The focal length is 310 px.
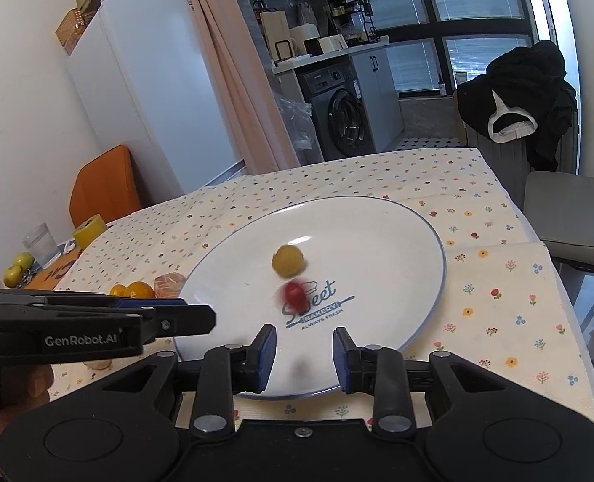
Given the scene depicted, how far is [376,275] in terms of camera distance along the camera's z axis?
9.26 inches

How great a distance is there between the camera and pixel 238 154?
4.168 feet

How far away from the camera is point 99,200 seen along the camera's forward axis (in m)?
1.14

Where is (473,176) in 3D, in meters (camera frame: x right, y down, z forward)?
(0.210, -0.080, 0.328)

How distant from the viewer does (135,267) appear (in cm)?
39.3

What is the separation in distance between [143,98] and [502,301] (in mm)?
1120

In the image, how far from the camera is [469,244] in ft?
0.78

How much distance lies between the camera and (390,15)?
2073mm

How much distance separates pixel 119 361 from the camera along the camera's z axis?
0.25 meters

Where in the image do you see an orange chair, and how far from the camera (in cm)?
(105, 182), 111.5 cm

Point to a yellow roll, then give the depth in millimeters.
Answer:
[89, 230], 563 millimeters

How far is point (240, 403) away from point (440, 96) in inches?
106.36

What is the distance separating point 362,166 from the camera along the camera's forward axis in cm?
44.3

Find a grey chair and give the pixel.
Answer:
[580, 207]

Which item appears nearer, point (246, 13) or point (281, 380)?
point (281, 380)

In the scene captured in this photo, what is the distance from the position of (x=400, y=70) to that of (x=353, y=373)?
2867 mm

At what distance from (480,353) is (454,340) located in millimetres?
20

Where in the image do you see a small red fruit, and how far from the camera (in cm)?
(293, 294), 22.8 cm

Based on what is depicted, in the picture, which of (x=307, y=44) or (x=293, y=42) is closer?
(x=293, y=42)

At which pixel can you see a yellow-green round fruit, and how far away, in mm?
(288, 259), 263 mm

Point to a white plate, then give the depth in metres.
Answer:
[383,237], 0.252 metres

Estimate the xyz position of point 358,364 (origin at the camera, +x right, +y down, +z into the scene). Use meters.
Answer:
(0.020, 0.040, 0.094)

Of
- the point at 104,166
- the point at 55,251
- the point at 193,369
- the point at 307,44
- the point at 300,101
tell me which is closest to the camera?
the point at 193,369
